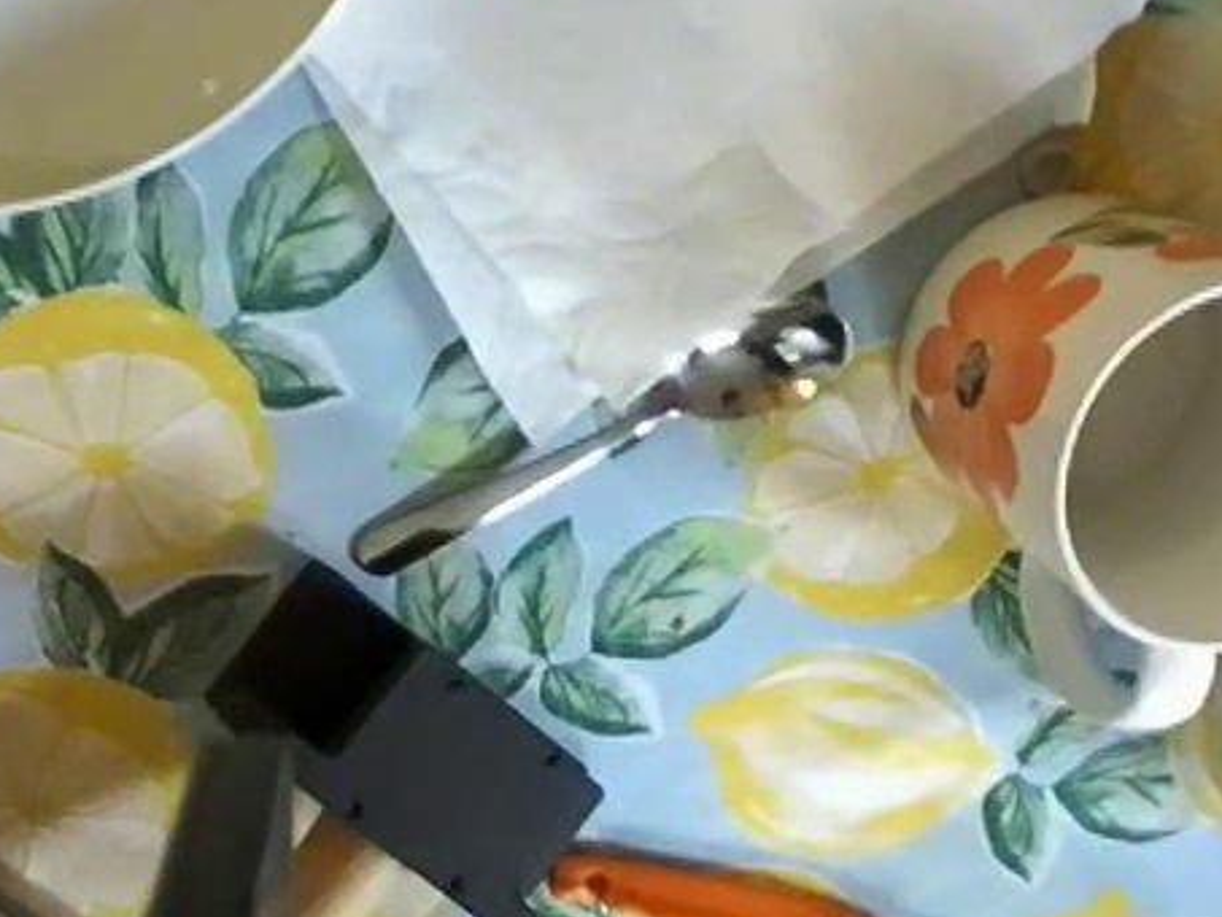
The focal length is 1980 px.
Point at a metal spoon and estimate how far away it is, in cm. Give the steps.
Position in the image: (756, 370)
Edge pixels: (359, 568), (844, 326)
Size in pixels = √((844 − 359)² + (568 − 326)²) = 542 px
Real size ≈ 13.2 cm
Distance = focal length × real size / size in pixels = 1980 × 13.2 / 542 = 48.2 cm
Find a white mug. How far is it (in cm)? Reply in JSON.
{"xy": [1080, 316], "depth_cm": 41.2}
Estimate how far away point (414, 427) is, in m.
0.486
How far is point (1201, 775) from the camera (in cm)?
55.3
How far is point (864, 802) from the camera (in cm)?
54.2
